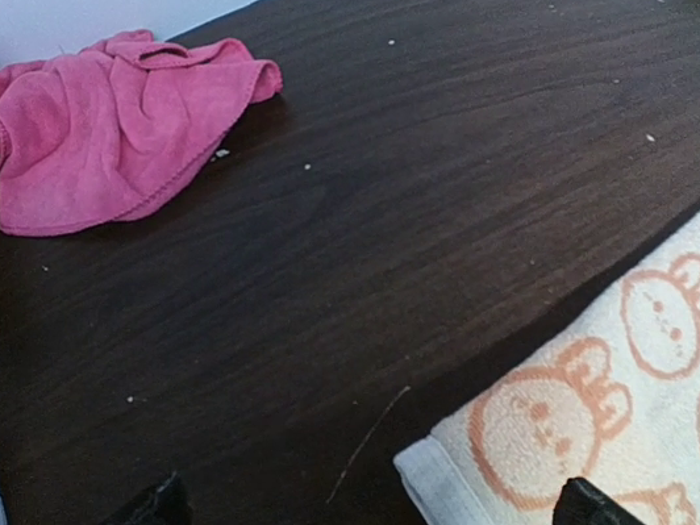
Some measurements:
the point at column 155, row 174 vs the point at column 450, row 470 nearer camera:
The point at column 450, row 470
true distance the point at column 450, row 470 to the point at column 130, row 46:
12.0 inches
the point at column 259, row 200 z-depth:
8.7 inches
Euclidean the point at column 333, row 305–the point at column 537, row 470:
4.1 inches
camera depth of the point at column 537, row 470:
5.1 inches
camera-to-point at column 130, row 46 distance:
9.8 inches
